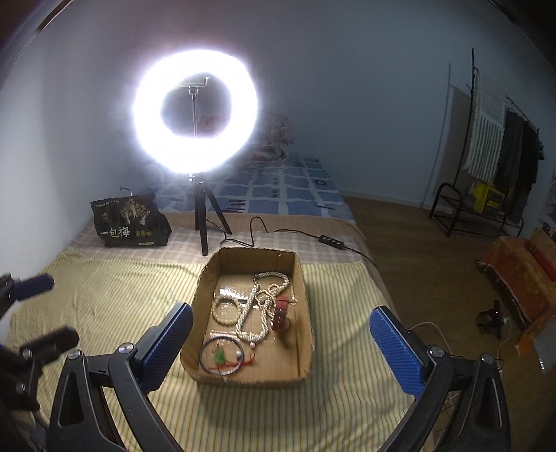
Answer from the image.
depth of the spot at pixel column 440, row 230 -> 145.0 centimeters.
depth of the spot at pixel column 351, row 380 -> 27.5 centimeters.
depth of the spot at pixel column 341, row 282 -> 44.7 centimeters.
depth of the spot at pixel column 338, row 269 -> 48.6 centimeters.
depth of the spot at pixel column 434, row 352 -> 6.3 centimeters.
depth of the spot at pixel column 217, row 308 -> 37.5 centimeters.
